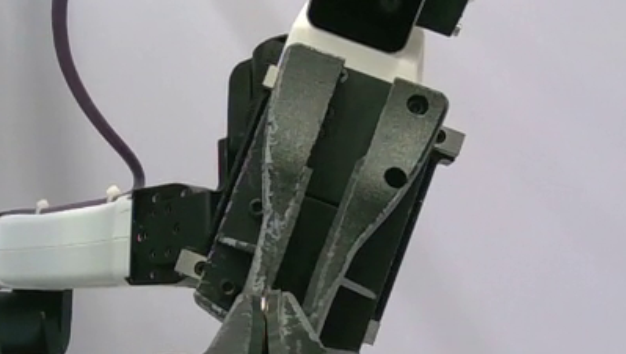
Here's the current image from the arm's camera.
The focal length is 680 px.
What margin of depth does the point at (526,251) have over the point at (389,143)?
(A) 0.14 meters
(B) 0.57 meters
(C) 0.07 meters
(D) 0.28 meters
B

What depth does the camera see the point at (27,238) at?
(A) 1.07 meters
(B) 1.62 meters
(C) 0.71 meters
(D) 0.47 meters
D

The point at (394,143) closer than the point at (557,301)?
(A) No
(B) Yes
B

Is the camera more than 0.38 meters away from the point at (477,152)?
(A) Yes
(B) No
A

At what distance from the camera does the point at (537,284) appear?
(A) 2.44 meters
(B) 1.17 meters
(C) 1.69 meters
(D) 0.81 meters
D

